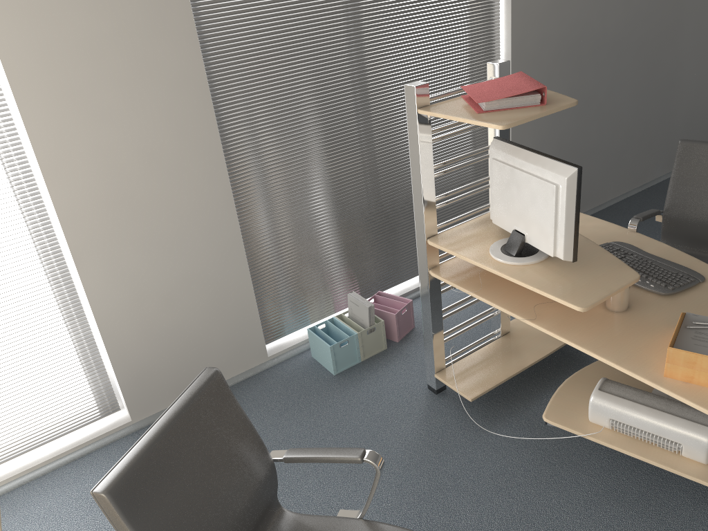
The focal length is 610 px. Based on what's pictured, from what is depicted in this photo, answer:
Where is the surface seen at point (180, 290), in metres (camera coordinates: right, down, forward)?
(-0.88, 0.12, 3.09)

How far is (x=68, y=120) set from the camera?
2.56 metres

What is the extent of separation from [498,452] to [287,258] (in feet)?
5.03

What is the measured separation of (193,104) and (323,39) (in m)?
0.80

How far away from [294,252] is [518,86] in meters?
1.62

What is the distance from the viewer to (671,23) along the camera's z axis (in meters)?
4.70

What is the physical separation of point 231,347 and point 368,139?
4.62ft

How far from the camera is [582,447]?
2726 mm

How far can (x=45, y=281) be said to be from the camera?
2777 mm

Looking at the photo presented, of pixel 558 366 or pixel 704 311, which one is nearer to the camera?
pixel 704 311

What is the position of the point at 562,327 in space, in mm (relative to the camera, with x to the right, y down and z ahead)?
(782, 232, 2299)

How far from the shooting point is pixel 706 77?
17.1 feet

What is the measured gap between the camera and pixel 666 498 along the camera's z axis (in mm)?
2439

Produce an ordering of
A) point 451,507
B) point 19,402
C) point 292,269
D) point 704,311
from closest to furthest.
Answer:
point 704,311 < point 451,507 < point 19,402 < point 292,269

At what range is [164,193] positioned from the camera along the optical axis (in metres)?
2.89

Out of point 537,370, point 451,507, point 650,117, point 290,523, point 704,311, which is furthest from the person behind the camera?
point 650,117

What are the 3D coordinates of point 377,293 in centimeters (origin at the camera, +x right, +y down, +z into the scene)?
(14, 17, 377)

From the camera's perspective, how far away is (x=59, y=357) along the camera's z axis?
2.94m

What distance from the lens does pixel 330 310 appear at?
379 centimetres

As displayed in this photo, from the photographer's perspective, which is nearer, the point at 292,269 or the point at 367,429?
the point at 367,429

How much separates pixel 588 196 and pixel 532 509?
3.01m

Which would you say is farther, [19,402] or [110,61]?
[19,402]

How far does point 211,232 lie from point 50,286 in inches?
30.5
